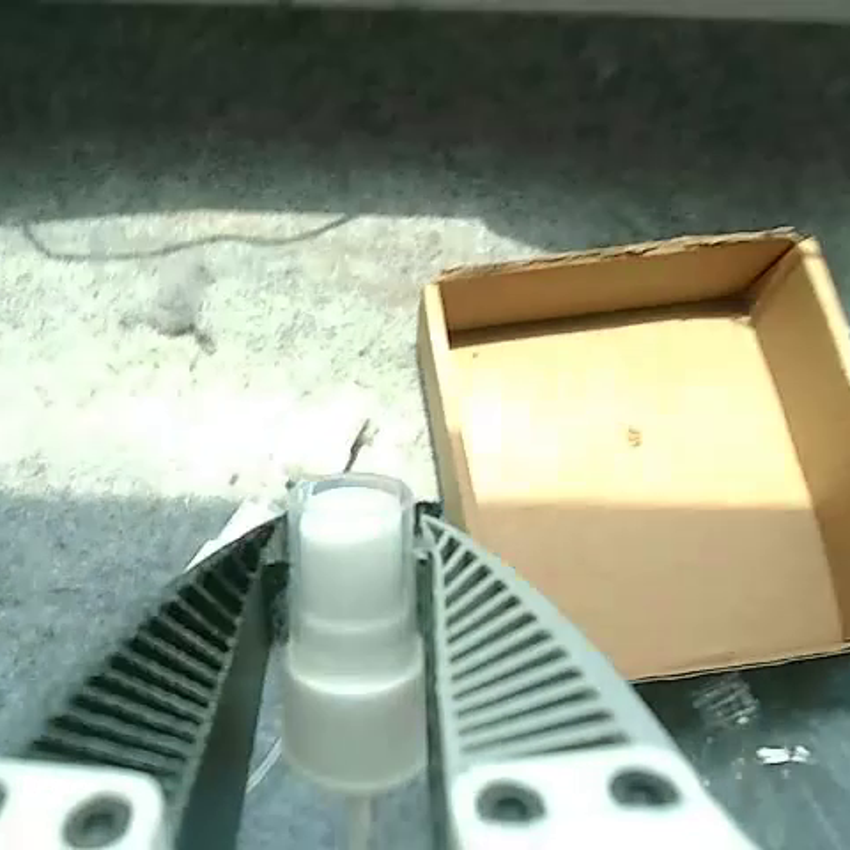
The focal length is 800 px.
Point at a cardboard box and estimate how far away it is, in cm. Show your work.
Pixel: (656, 420)
Endpoints: (633, 247), (692, 671)
Apparent size = √((692 - 633)² + (671 - 247)²) = 428 px
True size ≈ 16.1 cm
Distance = focal length · true size / apparent size = 800 · 16.1 / 428 = 30.1 cm
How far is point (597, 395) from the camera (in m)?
0.332
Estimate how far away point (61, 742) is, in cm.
8.6
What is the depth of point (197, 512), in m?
0.317
